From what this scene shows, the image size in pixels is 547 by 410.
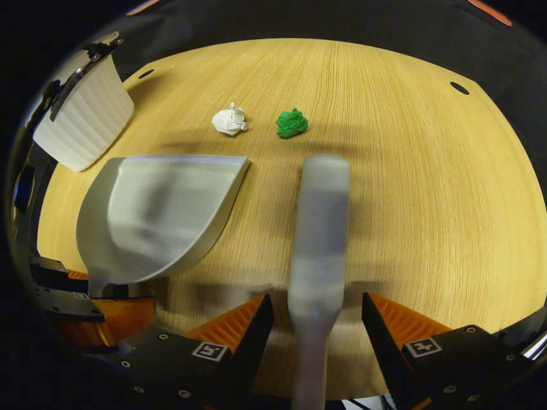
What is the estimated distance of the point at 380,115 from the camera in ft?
0.727

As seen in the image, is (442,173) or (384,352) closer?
(384,352)

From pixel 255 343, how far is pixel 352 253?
114 mm

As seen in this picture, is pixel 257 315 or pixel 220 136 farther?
pixel 220 136

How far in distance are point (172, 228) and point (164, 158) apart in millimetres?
95

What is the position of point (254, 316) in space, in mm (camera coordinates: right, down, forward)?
(-15, 80, 115)

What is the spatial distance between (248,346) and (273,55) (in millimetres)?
498

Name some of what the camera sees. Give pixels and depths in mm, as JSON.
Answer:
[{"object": "broom", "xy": [315, 241], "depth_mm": 128}]

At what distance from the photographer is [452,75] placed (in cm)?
27.3

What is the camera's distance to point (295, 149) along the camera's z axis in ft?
0.697

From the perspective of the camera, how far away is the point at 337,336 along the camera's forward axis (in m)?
0.135

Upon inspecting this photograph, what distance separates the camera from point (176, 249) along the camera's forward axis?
0.182 metres

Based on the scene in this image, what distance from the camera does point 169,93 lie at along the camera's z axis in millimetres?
308

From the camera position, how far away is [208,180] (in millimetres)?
203

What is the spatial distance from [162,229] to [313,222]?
15.4cm

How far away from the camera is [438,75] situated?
0.892 ft

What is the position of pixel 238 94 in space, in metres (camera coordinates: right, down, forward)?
(-0.061, -0.188, 0.269)

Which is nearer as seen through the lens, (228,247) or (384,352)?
(384,352)
